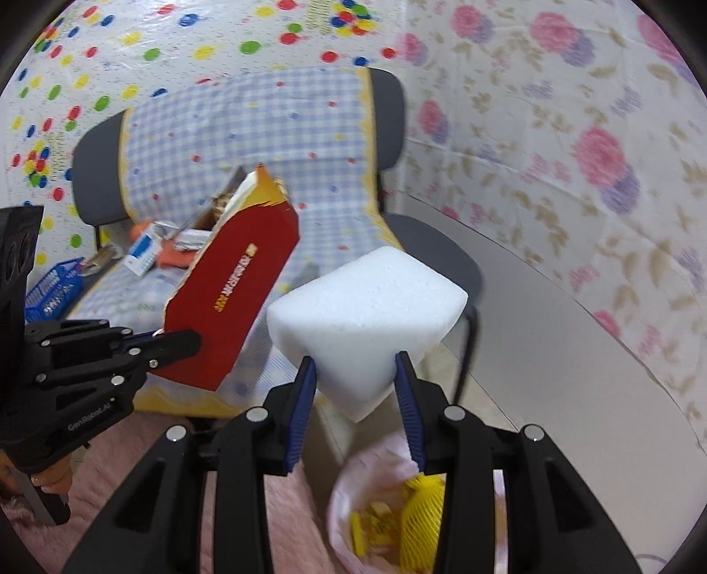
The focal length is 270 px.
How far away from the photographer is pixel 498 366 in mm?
645

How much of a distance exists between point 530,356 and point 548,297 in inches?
6.16

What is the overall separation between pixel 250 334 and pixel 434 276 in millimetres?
196

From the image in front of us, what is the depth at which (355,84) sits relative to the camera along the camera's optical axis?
45.3cm

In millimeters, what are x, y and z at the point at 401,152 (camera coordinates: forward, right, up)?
(530, 107, 318)

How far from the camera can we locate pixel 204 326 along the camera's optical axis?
0.538ft

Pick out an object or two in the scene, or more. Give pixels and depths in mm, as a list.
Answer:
- torn red carton (234,292): 176 mm
- chair (389,119): 490 mm
- pink-lined bin (349,495): 293 mm
- white foam block (367,318): 129 mm

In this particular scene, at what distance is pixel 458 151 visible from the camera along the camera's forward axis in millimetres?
587

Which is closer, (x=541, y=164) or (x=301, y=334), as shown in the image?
(x=301, y=334)

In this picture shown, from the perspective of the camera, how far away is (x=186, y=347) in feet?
0.48

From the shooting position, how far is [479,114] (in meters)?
0.48

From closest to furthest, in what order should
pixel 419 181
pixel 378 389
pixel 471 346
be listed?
1. pixel 378 389
2. pixel 471 346
3. pixel 419 181

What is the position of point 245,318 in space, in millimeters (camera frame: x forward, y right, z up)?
(190, -80, -15)

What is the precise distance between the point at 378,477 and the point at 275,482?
0.542ft

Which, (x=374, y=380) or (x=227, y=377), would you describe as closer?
(x=374, y=380)

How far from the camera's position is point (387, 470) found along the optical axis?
1.174ft

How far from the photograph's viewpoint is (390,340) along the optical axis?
0.12 m

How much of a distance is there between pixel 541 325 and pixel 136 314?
0.72m
